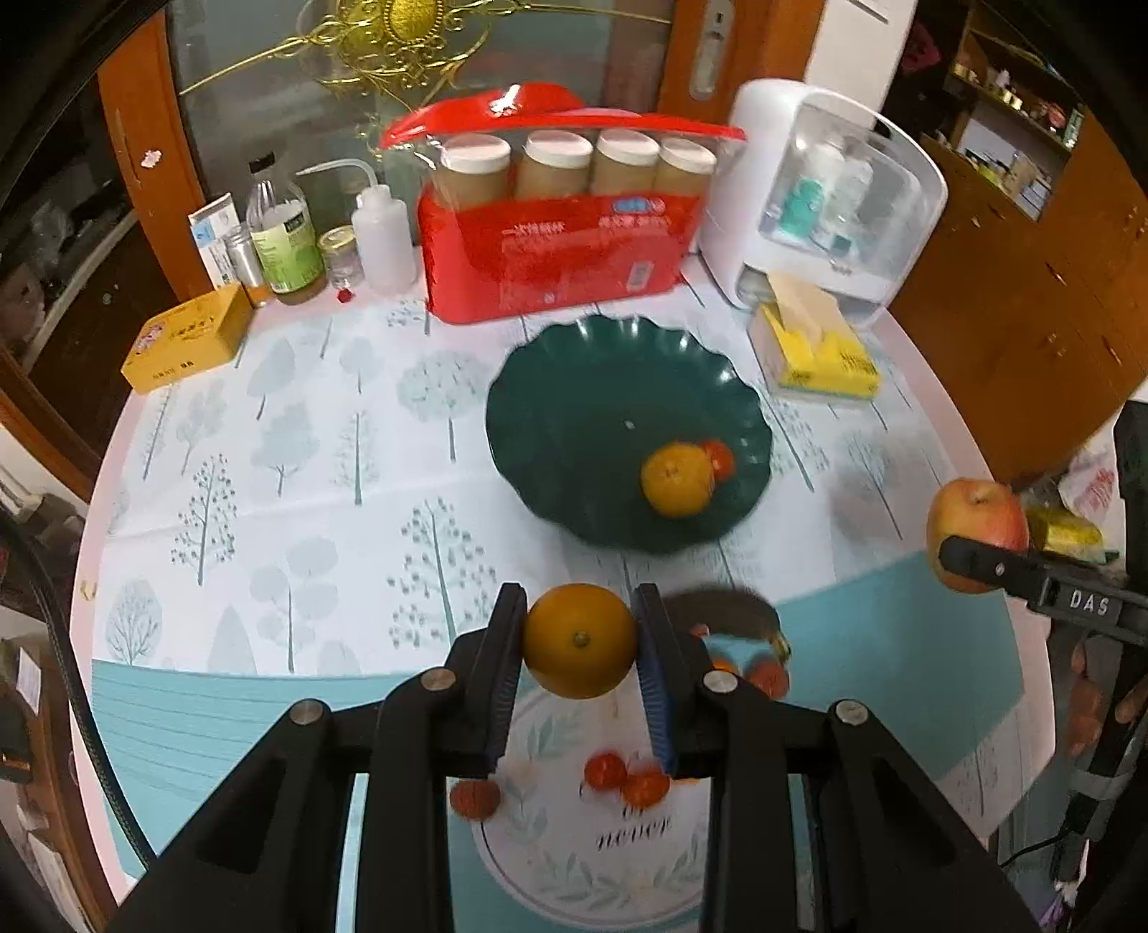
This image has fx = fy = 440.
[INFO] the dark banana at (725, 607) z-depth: 27.8 centimeters.
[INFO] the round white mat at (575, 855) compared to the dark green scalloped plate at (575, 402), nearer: The round white mat.
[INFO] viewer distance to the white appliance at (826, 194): 38.2 centimeters.
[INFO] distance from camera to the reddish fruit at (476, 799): 20.9 centimeters.
